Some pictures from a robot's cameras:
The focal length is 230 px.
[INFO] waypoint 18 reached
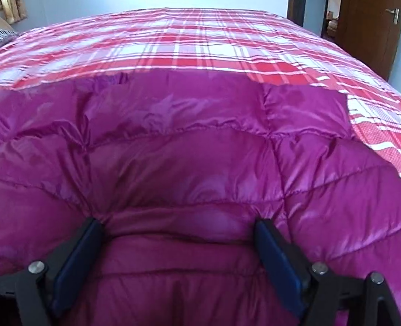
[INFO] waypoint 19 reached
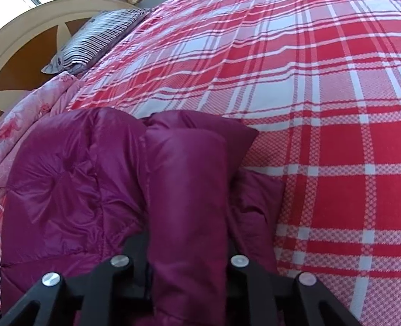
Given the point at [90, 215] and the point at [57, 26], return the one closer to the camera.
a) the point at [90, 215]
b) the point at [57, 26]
a) the point at [90, 215]
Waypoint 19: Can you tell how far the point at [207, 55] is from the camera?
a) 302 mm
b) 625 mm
a) 302 mm
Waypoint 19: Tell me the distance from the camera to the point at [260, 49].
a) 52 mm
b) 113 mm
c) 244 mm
c) 244 mm
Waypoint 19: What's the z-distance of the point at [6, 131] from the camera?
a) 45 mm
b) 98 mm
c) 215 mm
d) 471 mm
d) 471 mm
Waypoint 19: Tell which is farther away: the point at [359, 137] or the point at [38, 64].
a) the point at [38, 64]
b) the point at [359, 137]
a) the point at [38, 64]
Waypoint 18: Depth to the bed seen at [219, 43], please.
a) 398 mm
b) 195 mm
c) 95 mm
a) 398 mm
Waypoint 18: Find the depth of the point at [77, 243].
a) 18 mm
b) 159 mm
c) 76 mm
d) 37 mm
c) 76 mm
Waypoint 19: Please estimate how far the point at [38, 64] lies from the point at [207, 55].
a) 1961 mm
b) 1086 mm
b) 1086 mm
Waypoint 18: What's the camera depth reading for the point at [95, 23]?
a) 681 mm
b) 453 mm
a) 681 mm
